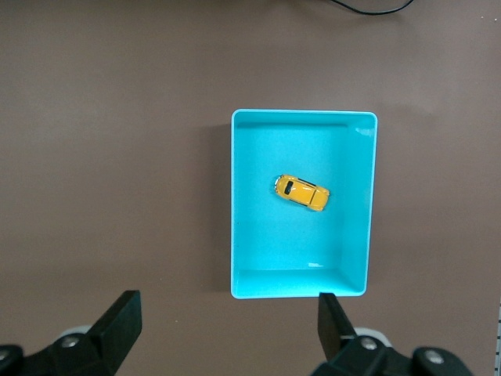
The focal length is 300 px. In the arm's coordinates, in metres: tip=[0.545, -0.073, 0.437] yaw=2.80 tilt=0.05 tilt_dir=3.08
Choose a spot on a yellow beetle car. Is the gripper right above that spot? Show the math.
Yellow beetle car: pixel (293, 188)
Where the gripper would land: (233, 203)
Offset right in the image ≈ 0.114 m
Offset up in the image ≈ 0.017 m
Image right, in the arm's axes = (cos(yaw), sin(yaw)) = (cos(2.80), sin(2.80)) = (-0.942, 0.335)
Image up, in the arm's axes = (-sin(yaw), cos(yaw)) = (-0.335, -0.942)
Move = offset right · image right + offset up · image up = 0.114 · (-0.942, 0.335) + 0.017 · (-0.335, -0.942) = (-0.113, 0.022) m
Goal = tip + move = (0.545, -0.073) + (-0.113, 0.022) = (0.432, -0.051) m
Length of the move = √((-0.113)² + 0.022²) = 0.115 m
Lined up (within 0.02 m)? 0.115 ≥ 0.02, so no
